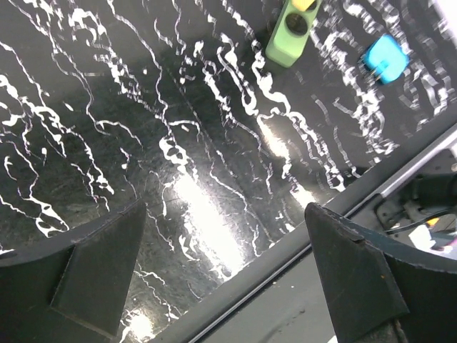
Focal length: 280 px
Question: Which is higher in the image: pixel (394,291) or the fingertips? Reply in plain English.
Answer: The fingertips are higher in the image.

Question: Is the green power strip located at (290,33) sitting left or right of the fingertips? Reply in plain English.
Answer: With respect to the fingers, the green power strip located at (290,33) is located on the right.

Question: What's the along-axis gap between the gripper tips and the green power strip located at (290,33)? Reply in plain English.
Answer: Only counting the approach direction, the green power strip located at (290,33) is forward of the fingertip plane by 322 millimetres.

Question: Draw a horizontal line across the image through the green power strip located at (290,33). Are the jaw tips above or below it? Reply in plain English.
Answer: The jaw tips appear below the green power strip located at (290,33) in the image.

